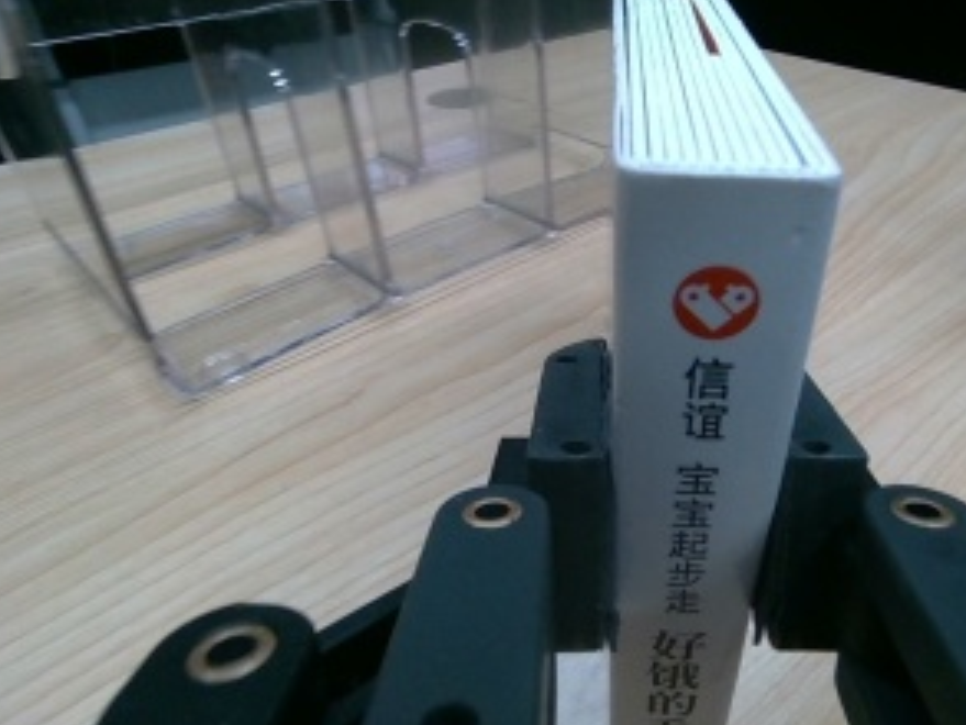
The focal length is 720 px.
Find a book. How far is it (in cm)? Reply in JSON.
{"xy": [726, 166], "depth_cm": 5.4}
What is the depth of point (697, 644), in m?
0.09
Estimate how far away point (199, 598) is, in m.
0.17
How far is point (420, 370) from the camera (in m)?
0.24
